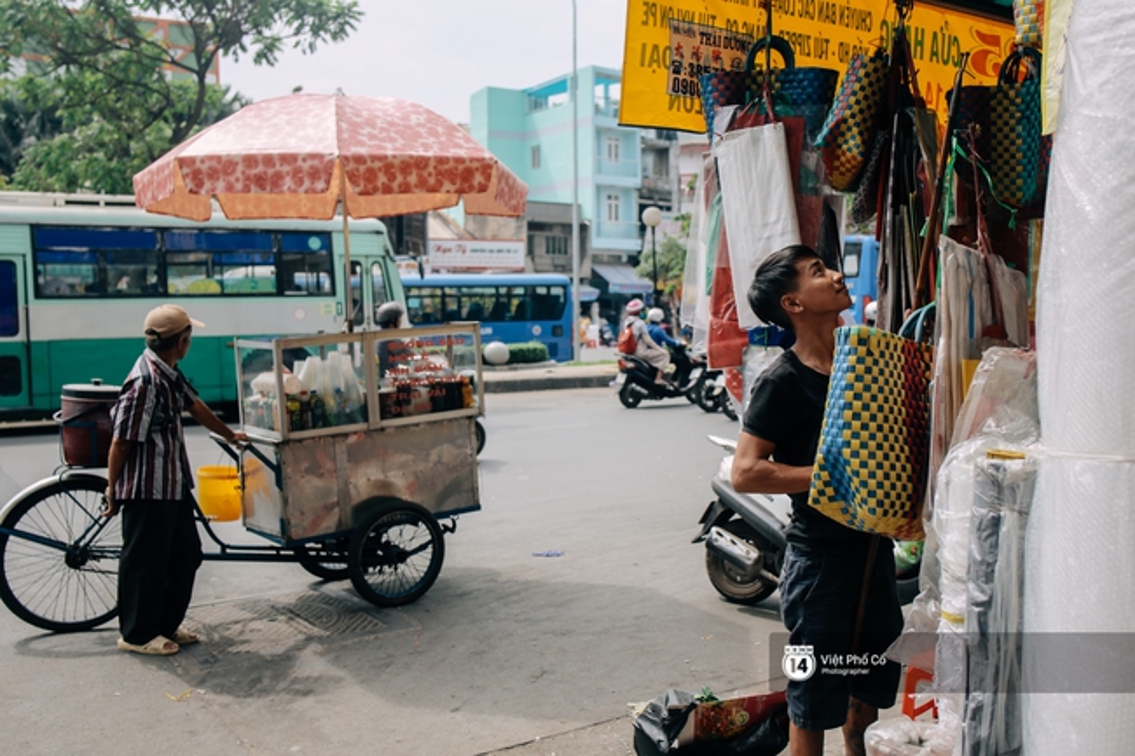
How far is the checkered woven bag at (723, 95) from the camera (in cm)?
351.2
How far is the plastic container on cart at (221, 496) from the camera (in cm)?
525.8
